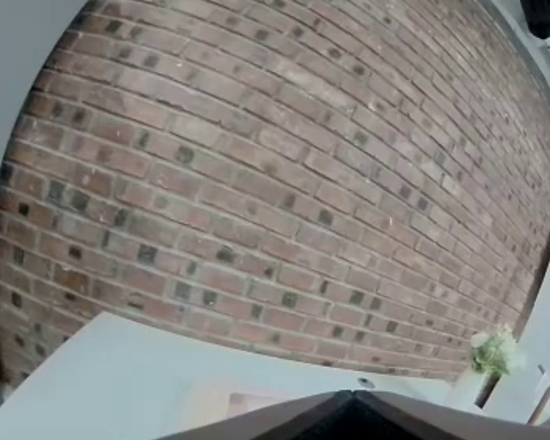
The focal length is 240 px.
Can you tell how far the spot at pixel (171,337) is from the camera (centimetres)?
53.7
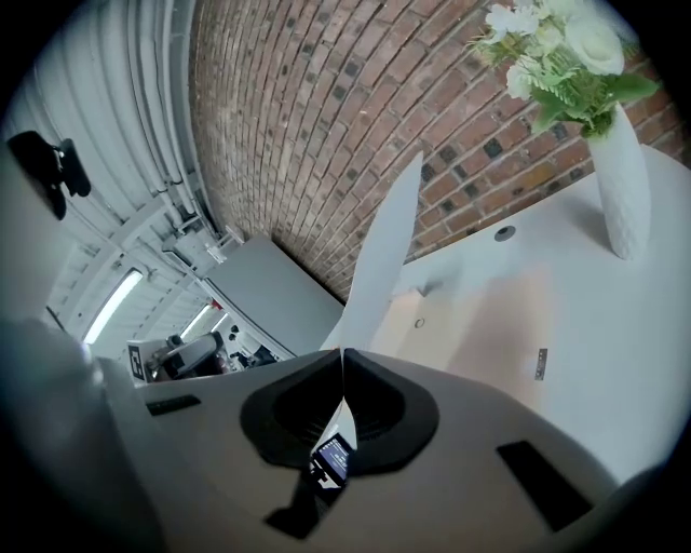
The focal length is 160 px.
Can you tell how far the spot at pixel (443,215) is from the camera (centimetres)?
45.3
